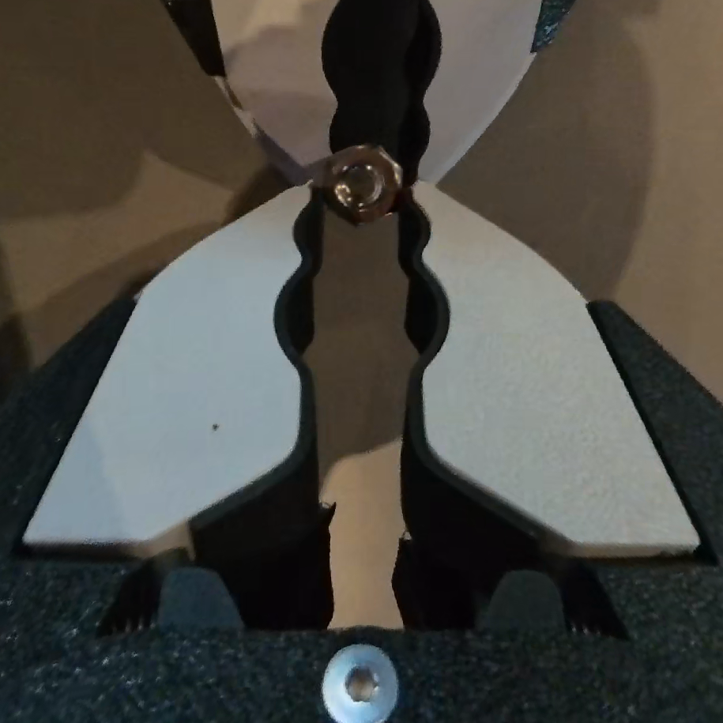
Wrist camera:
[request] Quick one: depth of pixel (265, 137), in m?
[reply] 0.142m
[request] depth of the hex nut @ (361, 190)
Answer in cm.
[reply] 13.7cm
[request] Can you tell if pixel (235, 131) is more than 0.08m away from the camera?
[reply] yes
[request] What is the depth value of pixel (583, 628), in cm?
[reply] 6.7cm
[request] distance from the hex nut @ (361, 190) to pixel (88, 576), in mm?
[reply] 97mm
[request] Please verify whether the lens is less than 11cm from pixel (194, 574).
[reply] yes
